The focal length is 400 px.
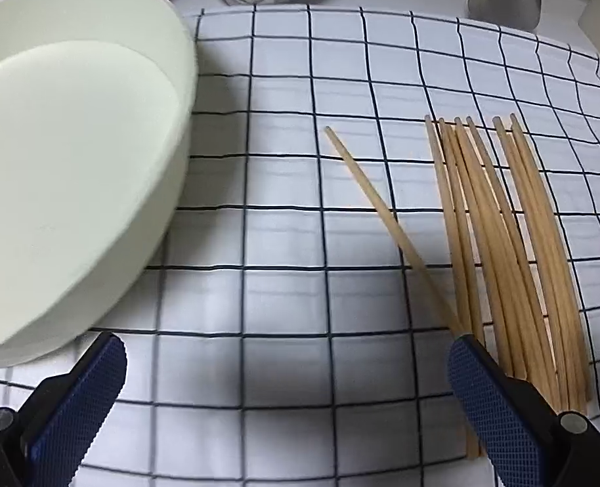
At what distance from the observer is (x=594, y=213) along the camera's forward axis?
270mm

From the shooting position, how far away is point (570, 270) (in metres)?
0.25

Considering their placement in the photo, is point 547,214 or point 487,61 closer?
point 547,214

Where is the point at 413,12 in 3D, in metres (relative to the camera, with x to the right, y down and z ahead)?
(0.105, -0.208, 0.314)

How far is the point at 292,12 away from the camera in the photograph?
30.2 cm

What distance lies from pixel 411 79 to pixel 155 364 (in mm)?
283

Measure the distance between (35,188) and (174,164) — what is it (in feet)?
0.37

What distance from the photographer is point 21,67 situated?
0.25 metres

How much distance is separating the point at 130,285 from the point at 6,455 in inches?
5.74

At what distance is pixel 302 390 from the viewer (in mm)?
201

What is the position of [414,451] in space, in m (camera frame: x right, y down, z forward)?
(0.062, 0.112, 0.191)

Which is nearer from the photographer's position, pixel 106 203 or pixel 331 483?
pixel 331 483

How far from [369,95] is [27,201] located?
0.831ft

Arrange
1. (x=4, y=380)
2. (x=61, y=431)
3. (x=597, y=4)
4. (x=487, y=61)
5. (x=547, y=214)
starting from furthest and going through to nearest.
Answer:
(x=597, y=4) → (x=487, y=61) → (x=547, y=214) → (x=4, y=380) → (x=61, y=431)

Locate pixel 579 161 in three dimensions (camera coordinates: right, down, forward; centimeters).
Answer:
(24.8, -6.9, 28.9)

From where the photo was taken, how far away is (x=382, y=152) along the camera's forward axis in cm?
27.1

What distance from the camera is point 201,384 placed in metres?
0.20

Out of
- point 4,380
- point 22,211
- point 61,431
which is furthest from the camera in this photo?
point 22,211

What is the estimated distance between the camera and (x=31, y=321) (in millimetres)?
125

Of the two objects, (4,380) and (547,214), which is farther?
(547,214)

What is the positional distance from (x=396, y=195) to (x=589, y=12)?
0.47 meters

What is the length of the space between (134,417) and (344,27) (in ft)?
1.06

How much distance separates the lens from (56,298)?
129mm
